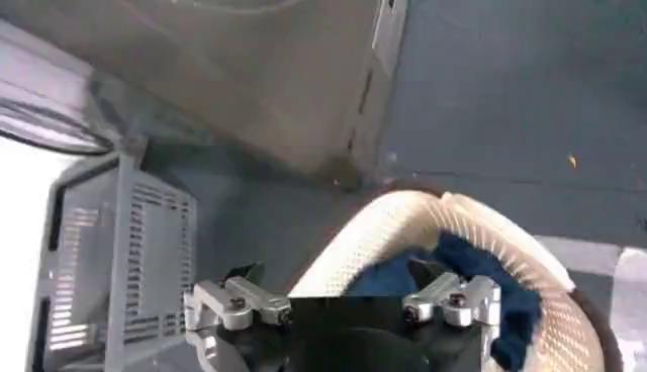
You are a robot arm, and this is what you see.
The image puts the surface at 606,206 at a depth of 411 millimetres.
The surface at 603,92 lies at roughly 438 millimetres from the camera.
The distance of the white laundry basket near 405,227 from the surface at 462,254 is about 78 millimetres.
